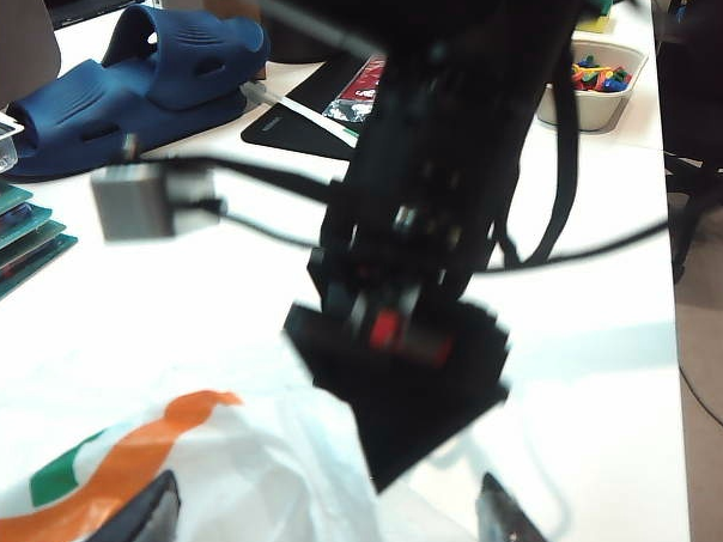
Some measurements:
> please estimate depth for the surface at (240, 133)
Report lengths in m.
0.609 m.
> Please identify which of the surface at (667, 317) and the surface at (646, 37) is nearest the camera.
The surface at (667, 317).
> Depth reading at the surface at (316, 491)? Report lengths in m.
0.288 m.
> Guess how far the surface at (110, 269) is from the lens. Report lengths in m.
0.432 m.
> Does the surface at (60, 127) sit beyond the 0.9 m mark from the camera? (Y/N)
N.
> what's the real distance the surface at (316, 491) to the surface at (110, 269)
Report lengths in m.
0.253 m.
